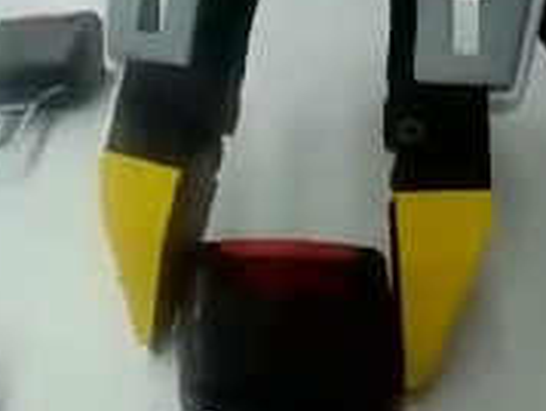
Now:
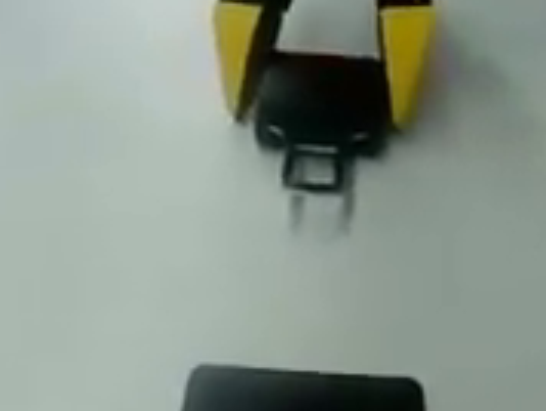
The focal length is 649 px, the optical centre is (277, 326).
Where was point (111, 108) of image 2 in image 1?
out of view
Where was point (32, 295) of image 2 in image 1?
out of view
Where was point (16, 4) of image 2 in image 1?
out of view
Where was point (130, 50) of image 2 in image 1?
out of view
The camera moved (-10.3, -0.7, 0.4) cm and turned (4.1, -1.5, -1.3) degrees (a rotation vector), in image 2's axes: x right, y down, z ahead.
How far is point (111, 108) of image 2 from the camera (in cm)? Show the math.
Match in image 1: out of view, so can't triangulate
Depth by eye ~ 27.0 cm
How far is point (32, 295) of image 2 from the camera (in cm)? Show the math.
Match in image 1: out of view, so can't triangulate
Depth by eye ~ 19.2 cm
